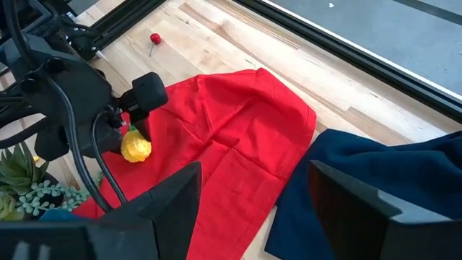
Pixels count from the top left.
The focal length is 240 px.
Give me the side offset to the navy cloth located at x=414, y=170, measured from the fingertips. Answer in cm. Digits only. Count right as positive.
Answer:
22.1
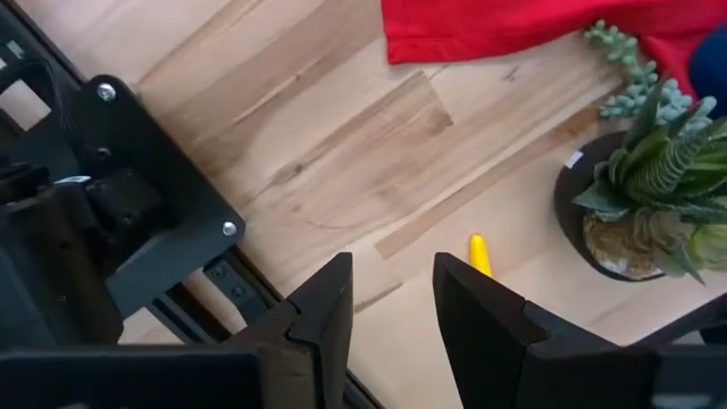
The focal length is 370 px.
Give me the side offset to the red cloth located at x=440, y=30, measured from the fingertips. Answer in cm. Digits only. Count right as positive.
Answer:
3.7
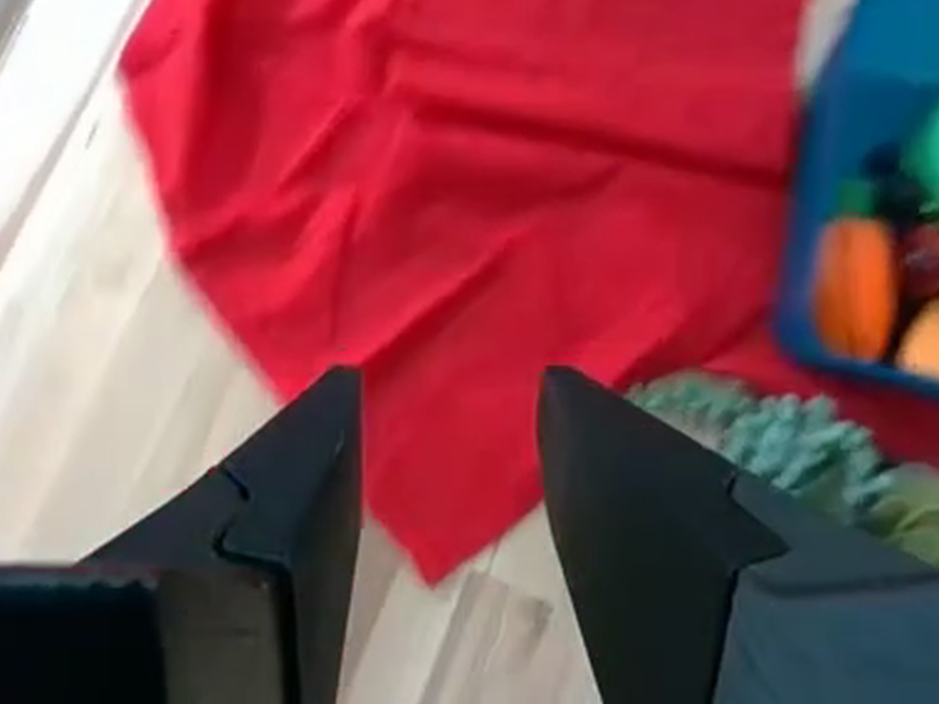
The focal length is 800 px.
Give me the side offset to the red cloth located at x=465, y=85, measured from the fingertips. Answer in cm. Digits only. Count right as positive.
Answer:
3.0
